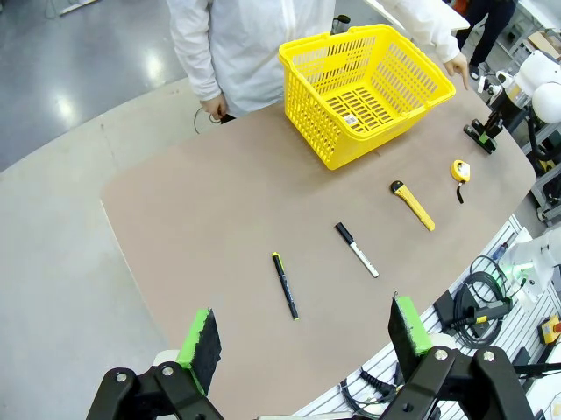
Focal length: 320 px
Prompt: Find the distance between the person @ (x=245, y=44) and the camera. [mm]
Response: About 737 millimetres.

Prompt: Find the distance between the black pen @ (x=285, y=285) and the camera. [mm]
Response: About 581 millimetres.

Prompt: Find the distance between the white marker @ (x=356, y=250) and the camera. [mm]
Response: About 627 millimetres.

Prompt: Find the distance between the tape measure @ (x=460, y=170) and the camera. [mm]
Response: About 737 millimetres.

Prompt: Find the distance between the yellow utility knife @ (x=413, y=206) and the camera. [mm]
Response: About 684 millimetres.

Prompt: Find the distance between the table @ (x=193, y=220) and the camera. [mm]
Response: About 608 millimetres.

